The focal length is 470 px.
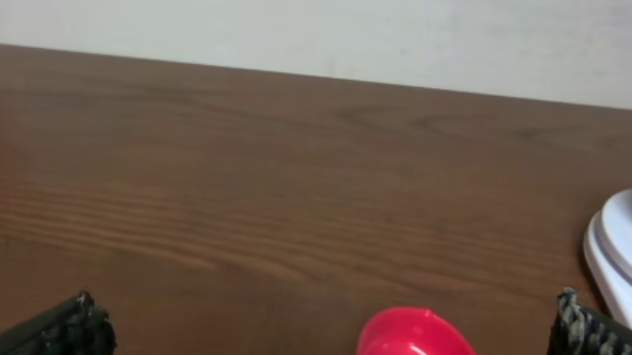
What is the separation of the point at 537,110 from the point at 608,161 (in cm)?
11.2

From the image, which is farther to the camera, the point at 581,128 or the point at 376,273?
the point at 581,128

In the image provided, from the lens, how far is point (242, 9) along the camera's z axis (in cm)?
55.3

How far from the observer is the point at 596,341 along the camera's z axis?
3.26 inches

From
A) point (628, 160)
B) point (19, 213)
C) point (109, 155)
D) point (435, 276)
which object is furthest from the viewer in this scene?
point (628, 160)

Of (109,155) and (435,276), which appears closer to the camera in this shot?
(435,276)

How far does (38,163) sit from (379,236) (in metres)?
0.30

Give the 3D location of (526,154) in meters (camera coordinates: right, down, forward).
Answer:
(0.213, -0.023, 0.466)

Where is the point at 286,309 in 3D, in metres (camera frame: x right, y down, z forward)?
(-0.018, 0.082, 0.296)

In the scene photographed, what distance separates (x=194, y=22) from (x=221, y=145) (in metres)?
0.20

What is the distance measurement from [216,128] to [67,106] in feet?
0.54

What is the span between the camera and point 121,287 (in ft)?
1.00

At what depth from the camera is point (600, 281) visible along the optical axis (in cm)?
30.8

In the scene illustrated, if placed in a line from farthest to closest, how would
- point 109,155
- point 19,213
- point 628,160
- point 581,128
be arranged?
point 581,128, point 628,160, point 109,155, point 19,213

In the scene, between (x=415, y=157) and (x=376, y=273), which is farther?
(x=415, y=157)

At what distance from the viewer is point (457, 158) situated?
451 millimetres

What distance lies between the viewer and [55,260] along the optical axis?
0.32 m

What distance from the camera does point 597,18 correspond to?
1.685 ft

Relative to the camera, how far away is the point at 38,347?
7.9cm

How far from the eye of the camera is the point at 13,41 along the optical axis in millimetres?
606

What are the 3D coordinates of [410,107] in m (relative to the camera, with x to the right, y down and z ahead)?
(0.109, -0.080, 0.535)

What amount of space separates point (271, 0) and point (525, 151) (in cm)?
32.8

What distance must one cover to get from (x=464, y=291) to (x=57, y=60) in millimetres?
561
